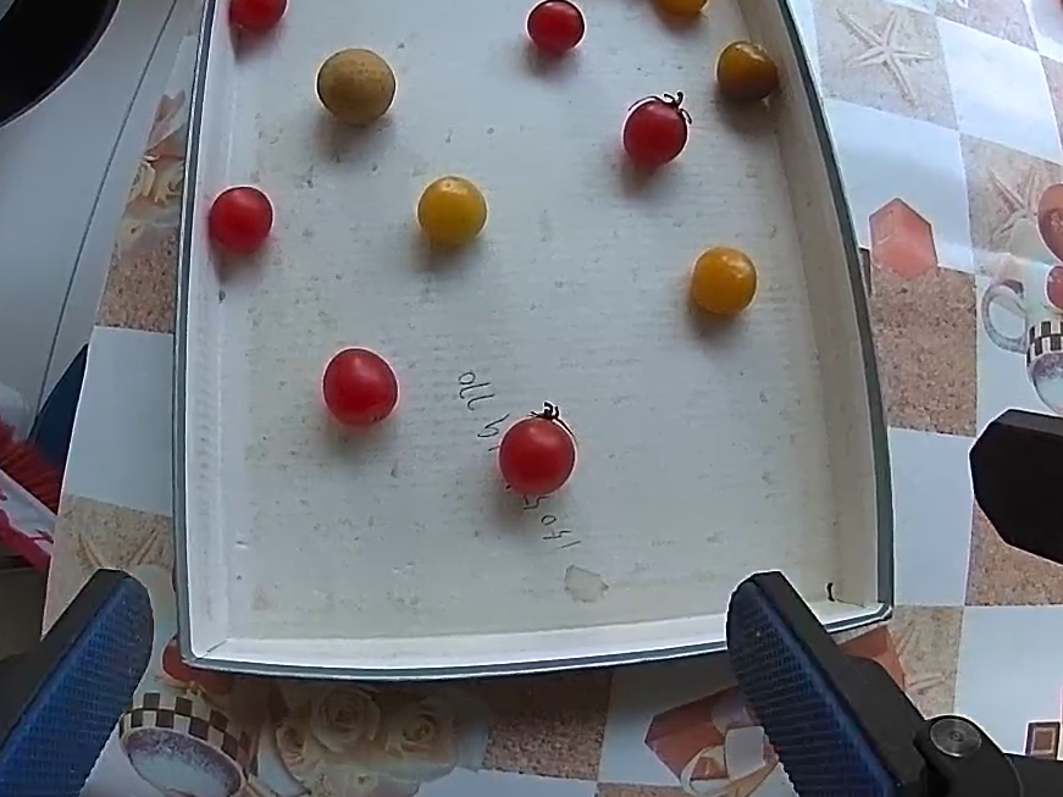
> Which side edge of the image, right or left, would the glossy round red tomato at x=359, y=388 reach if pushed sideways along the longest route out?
Right
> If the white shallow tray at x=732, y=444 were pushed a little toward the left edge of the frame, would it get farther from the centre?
No
